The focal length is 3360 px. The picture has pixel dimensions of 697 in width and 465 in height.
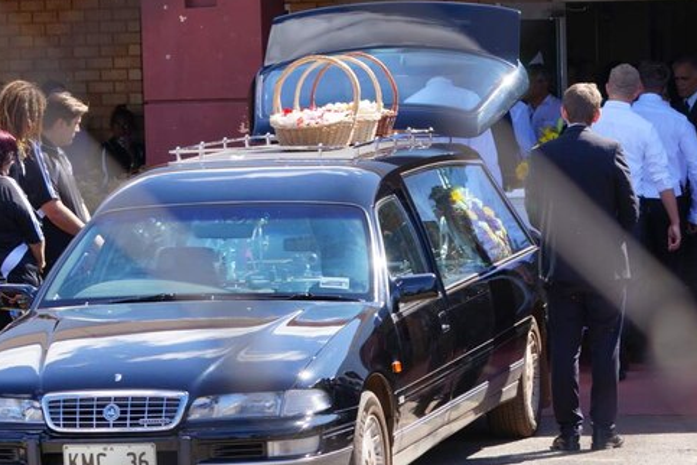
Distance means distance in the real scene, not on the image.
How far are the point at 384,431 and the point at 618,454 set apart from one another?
358cm

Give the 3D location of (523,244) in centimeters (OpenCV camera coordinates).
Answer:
(93, 7, 1796)

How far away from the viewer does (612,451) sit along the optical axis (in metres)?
16.8

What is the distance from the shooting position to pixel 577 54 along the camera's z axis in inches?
1084

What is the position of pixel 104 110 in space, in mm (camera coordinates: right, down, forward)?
(-2171, -1086, 30018)

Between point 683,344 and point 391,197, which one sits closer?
point 391,197

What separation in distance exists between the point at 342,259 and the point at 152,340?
4.66 ft

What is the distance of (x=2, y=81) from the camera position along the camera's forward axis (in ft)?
100.0

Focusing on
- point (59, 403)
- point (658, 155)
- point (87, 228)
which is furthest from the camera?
point (658, 155)

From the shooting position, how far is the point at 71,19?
98.4 ft

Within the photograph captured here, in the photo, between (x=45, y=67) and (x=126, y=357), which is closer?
(x=126, y=357)

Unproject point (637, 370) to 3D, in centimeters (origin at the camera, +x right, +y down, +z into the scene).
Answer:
(182, 87, 2118)

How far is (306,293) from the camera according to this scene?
13834mm

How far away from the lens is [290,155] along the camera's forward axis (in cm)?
1559

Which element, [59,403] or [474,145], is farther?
[474,145]

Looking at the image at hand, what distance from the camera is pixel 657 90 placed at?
21.4 m

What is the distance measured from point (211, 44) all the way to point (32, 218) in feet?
16.3

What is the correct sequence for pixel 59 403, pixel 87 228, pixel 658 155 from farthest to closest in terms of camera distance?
pixel 658 155 → pixel 87 228 → pixel 59 403

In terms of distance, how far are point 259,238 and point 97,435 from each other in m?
2.18

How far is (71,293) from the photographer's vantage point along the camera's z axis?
14288mm

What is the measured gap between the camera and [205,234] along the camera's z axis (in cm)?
1440

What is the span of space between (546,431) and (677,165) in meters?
3.34

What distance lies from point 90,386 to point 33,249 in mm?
4824
